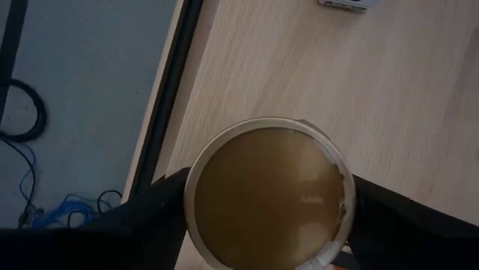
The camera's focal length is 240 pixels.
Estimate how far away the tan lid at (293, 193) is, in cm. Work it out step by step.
Actual size: about 6.0 cm
Endpoints: (184, 193), (355, 193)
Size in the image = 355 - 184 = 171 px
Distance = focal length * actual size / size in the image = 240 * 6.0 / 171 = 8.4 cm
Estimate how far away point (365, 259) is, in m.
0.081
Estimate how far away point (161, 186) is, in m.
0.085
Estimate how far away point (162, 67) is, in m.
0.323
